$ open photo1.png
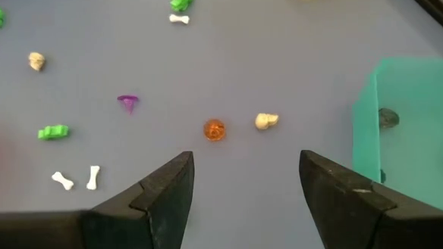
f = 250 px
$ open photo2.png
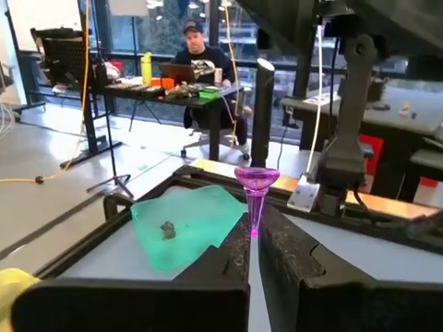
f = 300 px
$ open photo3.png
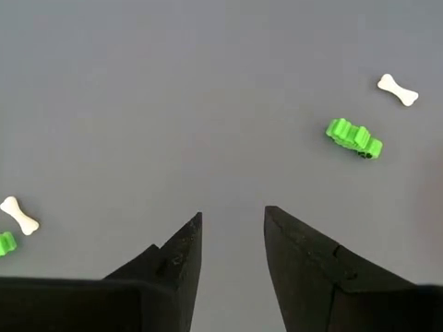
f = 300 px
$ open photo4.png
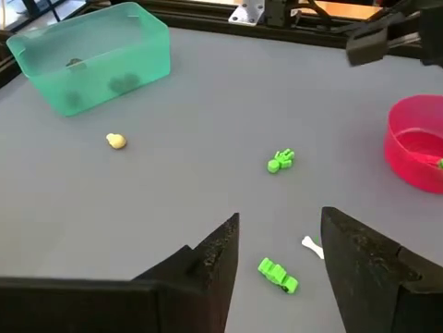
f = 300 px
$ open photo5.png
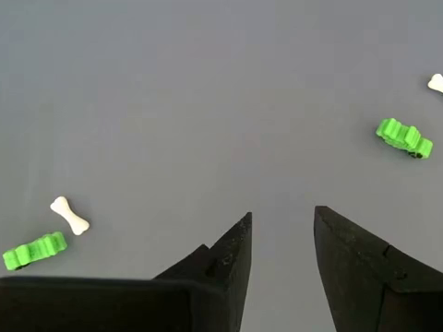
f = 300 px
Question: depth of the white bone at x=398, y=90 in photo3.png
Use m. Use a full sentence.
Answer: The white bone at x=398, y=90 in photo3.png is at a depth of 0.196 metres.

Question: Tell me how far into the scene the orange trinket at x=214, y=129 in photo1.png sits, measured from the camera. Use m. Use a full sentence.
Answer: The camera is separated from the orange trinket at x=214, y=129 in photo1.png by 0.259 metres.

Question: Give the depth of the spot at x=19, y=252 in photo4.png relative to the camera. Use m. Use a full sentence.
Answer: Looking through the camera, the spot at x=19, y=252 in photo4.png is about 0.291 metres away.

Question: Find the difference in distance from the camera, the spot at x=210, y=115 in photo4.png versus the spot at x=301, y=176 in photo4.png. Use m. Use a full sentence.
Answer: The depth gap between the spot at x=301, y=176 in photo4.png and the farther spot at x=210, y=115 in photo4.png is 0.076 metres.

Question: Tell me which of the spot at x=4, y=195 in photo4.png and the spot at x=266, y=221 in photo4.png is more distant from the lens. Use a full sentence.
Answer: Of the spot at x=4, y=195 in photo4.png and the spot at x=266, y=221 in photo4.png, the camera is farther from the spot at x=4, y=195 in photo4.png.

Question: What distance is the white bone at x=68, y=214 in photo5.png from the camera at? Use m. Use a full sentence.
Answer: The distance between the lens and the white bone at x=68, y=214 in photo5.png is 0.181 metres.

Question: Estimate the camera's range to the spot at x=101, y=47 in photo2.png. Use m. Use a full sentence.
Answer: From where the picture was taken, the spot at x=101, y=47 in photo2.png is about 3.690 metres away.

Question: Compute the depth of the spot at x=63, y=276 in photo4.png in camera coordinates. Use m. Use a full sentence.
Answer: The image puts the spot at x=63, y=276 in photo4.png at a depth of 0.272 metres.

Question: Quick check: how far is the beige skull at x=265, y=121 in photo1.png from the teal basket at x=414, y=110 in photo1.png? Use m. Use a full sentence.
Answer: A straight line from the beige skull at x=265, y=121 in photo1.png to the teal basket at x=414, y=110 in photo1.png would be 0.152 metres long.

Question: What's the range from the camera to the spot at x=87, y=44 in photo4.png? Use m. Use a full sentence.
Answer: The camera is separated from the spot at x=87, y=44 in photo4.png by 0.479 metres.

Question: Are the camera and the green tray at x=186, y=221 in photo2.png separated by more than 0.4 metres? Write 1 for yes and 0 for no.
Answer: 1

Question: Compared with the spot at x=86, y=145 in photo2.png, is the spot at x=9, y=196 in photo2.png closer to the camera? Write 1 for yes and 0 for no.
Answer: 1

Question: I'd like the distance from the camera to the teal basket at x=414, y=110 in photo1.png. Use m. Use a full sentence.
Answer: Seen from the camera, the teal basket at x=414, y=110 in photo1.png lies at a depth of 0.247 metres.

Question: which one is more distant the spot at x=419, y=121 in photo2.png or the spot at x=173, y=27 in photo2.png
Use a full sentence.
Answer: Between the spot at x=419, y=121 in photo2.png and the spot at x=173, y=27 in photo2.png, the object deeper in the scene is the spot at x=173, y=27 in photo2.png.

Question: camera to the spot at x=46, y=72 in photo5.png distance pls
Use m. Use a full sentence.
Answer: The image puts the spot at x=46, y=72 in photo5.png at a depth of 0.191 metres.

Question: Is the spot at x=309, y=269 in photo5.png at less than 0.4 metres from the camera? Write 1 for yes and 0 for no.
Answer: 1

